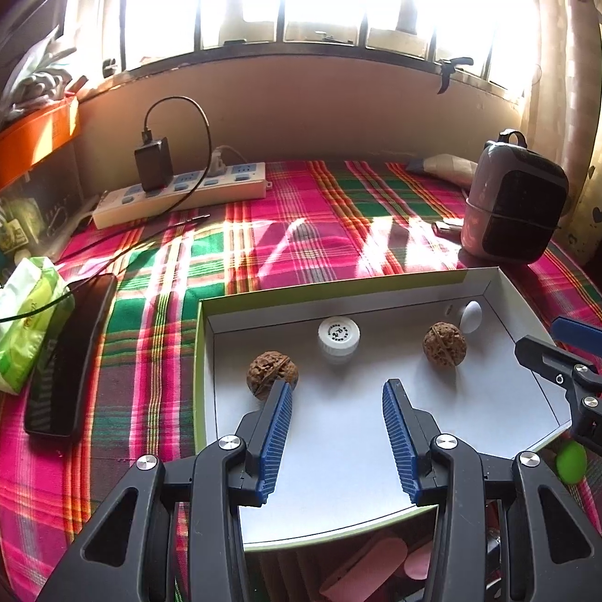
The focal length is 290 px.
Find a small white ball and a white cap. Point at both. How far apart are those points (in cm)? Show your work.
Small white ball: pixel (471, 314), depth ≈ 19.8 cm
White cap: pixel (337, 333), depth ≈ 18.1 cm
Gap across the image ≈ 10.2 cm
Depth gap = 19.8 - 18.1 = 1.7 cm
Total distance = √(gap across the image² + depth gap²) = √(10.2² + 1.7²) = 10.3 cm
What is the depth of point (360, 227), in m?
0.298
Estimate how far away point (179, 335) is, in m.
0.190
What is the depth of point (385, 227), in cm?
30.2
